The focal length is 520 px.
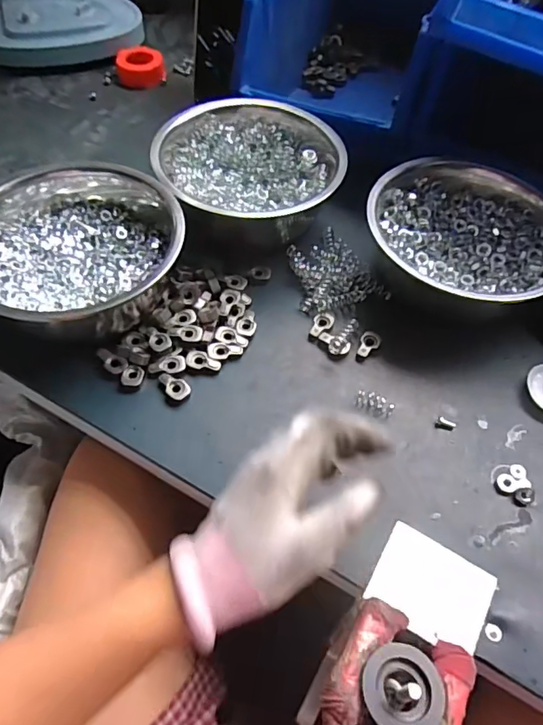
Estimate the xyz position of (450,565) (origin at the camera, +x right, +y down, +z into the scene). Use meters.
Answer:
(0.123, 0.139, 0.354)

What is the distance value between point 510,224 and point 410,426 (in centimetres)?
23.3

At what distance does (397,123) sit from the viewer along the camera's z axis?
0.508 metres

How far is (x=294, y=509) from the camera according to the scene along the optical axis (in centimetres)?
27.6

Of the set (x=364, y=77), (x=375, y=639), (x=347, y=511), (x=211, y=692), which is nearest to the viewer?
(x=347, y=511)

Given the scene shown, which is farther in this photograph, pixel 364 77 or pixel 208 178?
pixel 364 77

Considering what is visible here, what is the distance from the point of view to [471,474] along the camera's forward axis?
0.397 metres

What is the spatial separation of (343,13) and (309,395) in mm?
555

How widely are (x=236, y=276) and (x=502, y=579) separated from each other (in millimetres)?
323

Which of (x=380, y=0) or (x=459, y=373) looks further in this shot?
(x=380, y=0)

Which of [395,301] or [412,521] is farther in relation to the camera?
[395,301]

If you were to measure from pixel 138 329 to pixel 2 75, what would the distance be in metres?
0.441

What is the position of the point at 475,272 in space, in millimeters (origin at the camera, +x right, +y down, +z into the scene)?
(192, -85, 487)

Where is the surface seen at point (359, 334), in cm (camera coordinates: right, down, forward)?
(7.9, -2.5, 46.1)

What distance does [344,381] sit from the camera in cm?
44.0

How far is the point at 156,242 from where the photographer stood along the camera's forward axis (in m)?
0.468

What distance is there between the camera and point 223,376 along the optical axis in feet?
1.418

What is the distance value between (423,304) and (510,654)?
0.927 feet

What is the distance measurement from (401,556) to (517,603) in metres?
0.081

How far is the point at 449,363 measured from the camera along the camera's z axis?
0.456 m

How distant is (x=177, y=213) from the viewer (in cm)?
42.8

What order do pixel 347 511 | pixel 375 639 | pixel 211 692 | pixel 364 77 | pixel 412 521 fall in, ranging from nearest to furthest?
1. pixel 347 511
2. pixel 375 639
3. pixel 412 521
4. pixel 211 692
5. pixel 364 77

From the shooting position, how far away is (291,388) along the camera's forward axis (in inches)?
17.06
